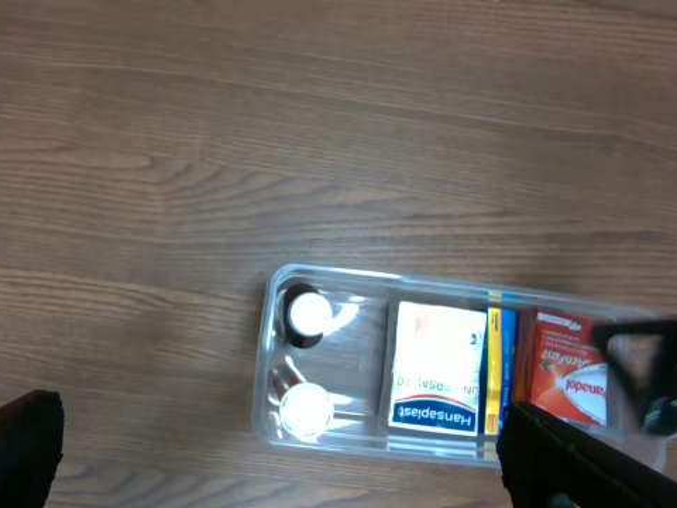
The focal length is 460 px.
### Looking at the white cap at (310, 312), how wide is it? Answer in a sentence.
The width across the white cap at (310, 312) works out to 30 millimetres.

### For this image, determine the depth of the white cap at (310, 312). Answer in a sentence.
From the viewpoint of this photo, the white cap at (310, 312) is 318 millimetres away.

